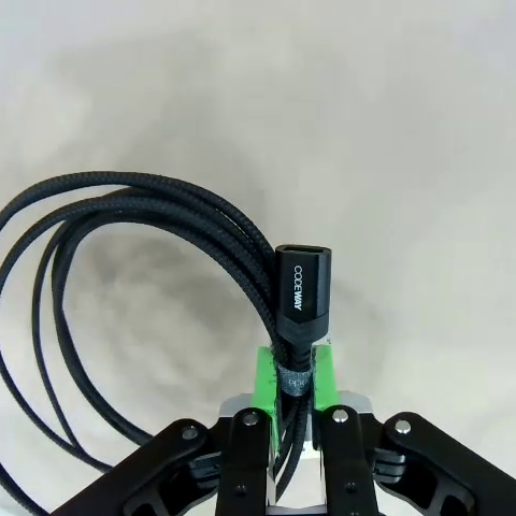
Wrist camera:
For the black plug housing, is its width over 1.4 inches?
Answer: No
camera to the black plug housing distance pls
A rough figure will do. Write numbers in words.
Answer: Five inches
